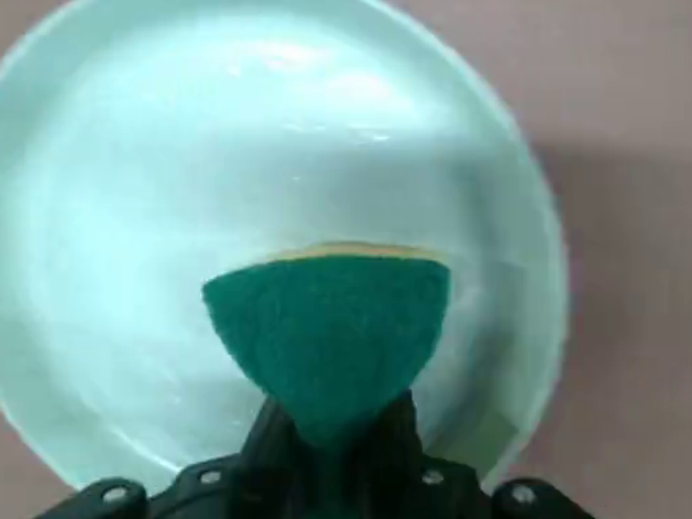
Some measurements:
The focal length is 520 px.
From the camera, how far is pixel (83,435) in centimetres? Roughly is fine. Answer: 18 centimetres.
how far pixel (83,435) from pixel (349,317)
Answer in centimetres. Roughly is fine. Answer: 12 centimetres.
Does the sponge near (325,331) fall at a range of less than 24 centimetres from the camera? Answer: Yes.
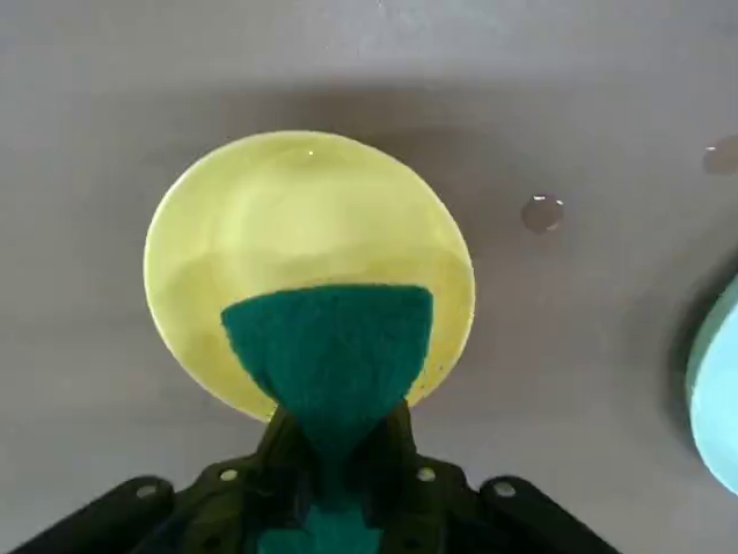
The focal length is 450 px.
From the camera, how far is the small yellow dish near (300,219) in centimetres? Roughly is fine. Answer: 19 centimetres.
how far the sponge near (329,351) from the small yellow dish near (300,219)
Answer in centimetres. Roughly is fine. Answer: 8 centimetres.
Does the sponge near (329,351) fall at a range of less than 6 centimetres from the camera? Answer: No.
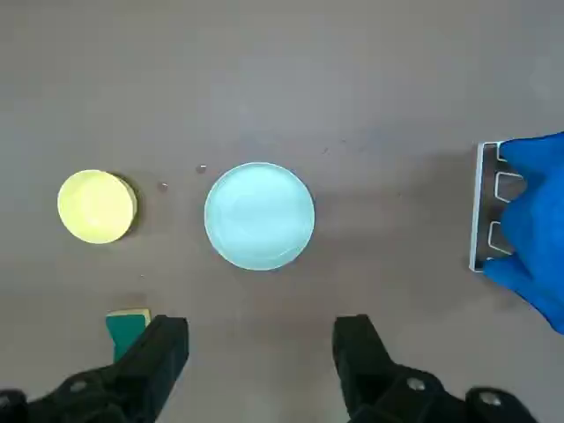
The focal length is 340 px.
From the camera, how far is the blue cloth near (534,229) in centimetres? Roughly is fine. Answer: 44 centimetres.
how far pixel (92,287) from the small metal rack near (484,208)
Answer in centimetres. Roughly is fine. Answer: 70 centimetres.
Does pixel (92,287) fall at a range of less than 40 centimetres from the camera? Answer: No.
